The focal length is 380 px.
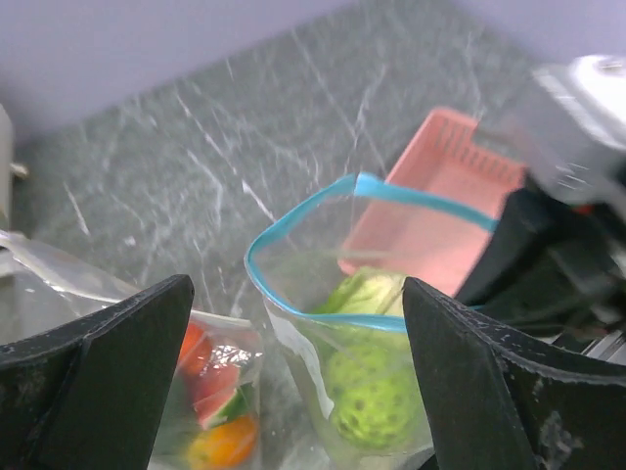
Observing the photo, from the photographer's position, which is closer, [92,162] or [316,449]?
[316,449]

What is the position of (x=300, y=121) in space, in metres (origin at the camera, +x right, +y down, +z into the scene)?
(-0.019, -0.193, 0.640)

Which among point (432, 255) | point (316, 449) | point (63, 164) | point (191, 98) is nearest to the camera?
point (316, 449)

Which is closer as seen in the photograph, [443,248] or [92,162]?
[443,248]

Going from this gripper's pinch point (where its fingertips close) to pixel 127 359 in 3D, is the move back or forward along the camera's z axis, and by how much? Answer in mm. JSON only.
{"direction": "back", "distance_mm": 52}

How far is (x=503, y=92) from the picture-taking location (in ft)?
2.234

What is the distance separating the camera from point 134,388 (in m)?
0.101

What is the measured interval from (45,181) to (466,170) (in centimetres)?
63.7

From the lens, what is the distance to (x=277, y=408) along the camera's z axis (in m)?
0.426

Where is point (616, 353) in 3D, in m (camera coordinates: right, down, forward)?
(0.371, 0.142, 0.461)

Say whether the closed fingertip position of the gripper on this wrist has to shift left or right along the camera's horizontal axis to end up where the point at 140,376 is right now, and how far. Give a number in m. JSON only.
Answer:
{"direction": "left", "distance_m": 0.049}

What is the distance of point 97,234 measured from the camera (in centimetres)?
53.2

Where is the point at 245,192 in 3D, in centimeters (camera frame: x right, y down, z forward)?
(-9.9, -6.7, 56.8)

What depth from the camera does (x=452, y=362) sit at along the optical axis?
9.5 centimetres

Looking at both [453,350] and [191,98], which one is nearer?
[453,350]

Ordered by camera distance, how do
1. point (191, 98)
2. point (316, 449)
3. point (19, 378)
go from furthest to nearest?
point (191, 98) > point (316, 449) > point (19, 378)

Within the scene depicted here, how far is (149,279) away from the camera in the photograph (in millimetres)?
498

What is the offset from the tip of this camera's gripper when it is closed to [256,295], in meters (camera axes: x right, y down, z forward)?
(-0.072, 0.055, 0.342)

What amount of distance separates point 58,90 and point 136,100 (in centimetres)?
11.6

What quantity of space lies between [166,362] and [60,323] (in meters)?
0.442

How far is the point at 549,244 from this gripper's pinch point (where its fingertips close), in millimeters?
99

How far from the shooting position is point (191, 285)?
5.85 inches

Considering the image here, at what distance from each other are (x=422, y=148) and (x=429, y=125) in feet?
0.135

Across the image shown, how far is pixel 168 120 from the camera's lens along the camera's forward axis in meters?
0.638

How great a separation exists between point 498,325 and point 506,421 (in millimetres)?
36

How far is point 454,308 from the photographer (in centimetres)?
11.0

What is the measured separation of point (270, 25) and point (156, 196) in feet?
1.354
